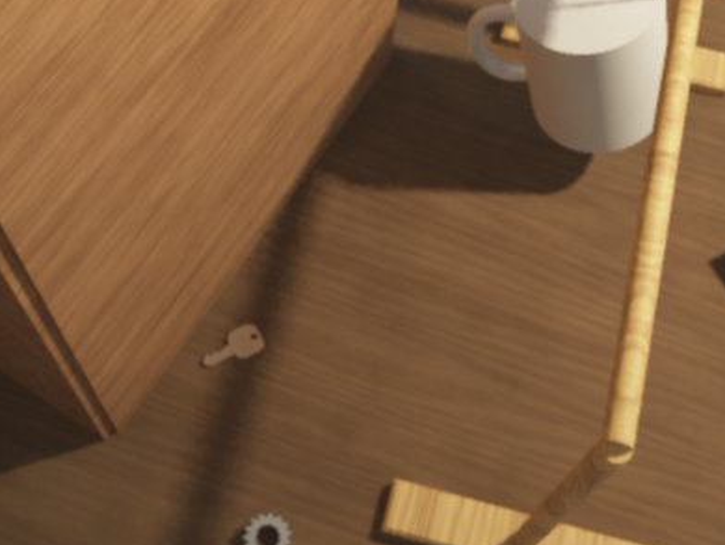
What is the distance between the camera and the spot at (644, 413) (millimetres)?
Answer: 745
I'm checking: the spot at (448, 519) further than 1000 millimetres from the camera?
Answer: no
Which is closer: the spot at (99, 415), the spot at (441, 146)?
Answer: spot at (99, 415)
In this picture, how far from the camera is the spot at (119, 106) (millimetres)?
Answer: 473
Estimate depth: the spot at (244, 408). [millimetres]
Answer: 735
How far away does the spot at (318, 138) sit from the point where this was shot (millimetres)?
Answer: 771
Find the real distance, not the image one, between the spot at (119, 106) and the spot at (99, 415). [millimetres]
Answer: 263
